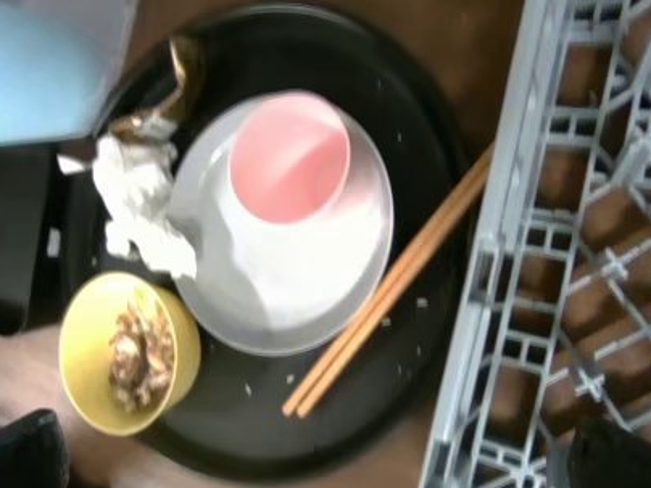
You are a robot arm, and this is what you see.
(1) Give me the depth of the surface at column 447, row 198.
Solution: 34.7 centimeters
(2) I need the actual distance from the surface at column 447, row 198 to the surface at column 484, row 458, not the on-screen one.
Solution: 16.2 centimeters
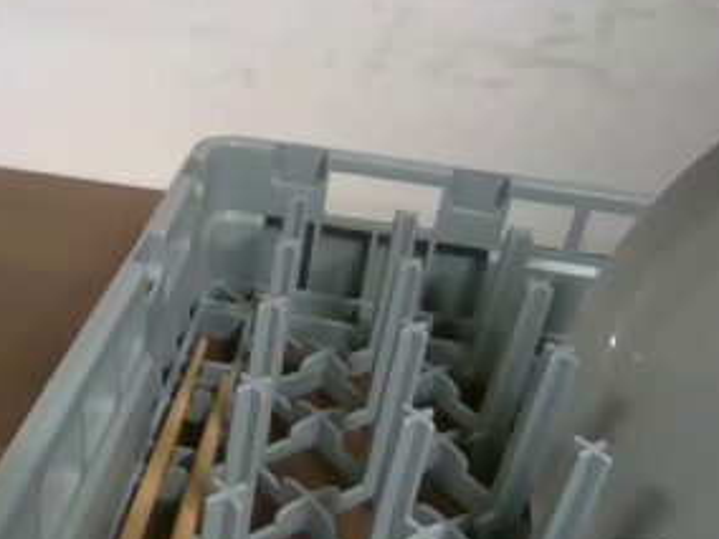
(3) Give me the depth of the surface at column 320, row 272.
Solution: 48.8 centimeters
(4) I need the actual distance from the surface at column 477, row 153 to the surface at column 320, row 272, not the on-screen one.
Solution: 18.9 centimeters
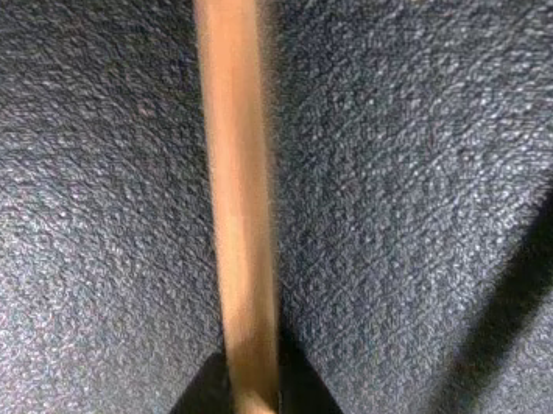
(5) Give me the depth of the surface at column 287, row 53.
Solution: 7.1 centimeters
(6) I need the actual distance from the surface at column 234, row 232 to the surface at column 145, row 16, not the on-screen one.
Solution: 3.5 centimeters
